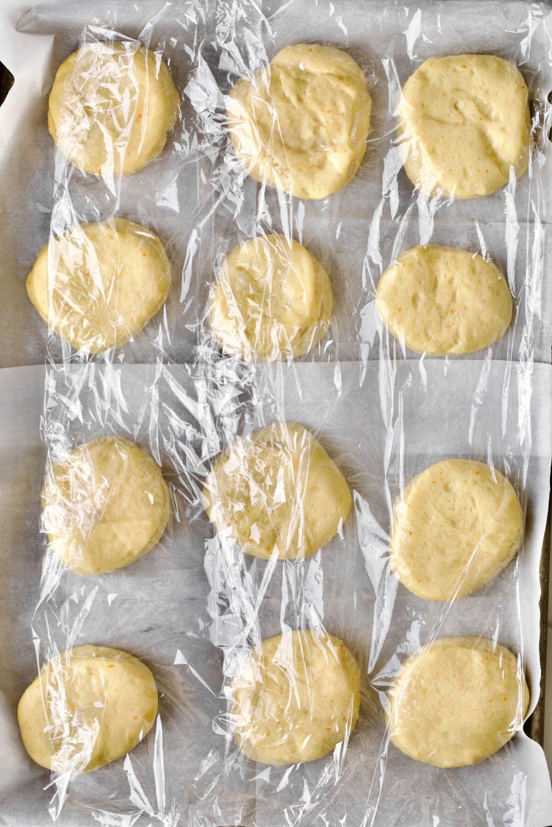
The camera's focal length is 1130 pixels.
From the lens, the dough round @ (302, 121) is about 65 centimeters away.
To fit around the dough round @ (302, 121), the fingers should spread 8 centimeters.
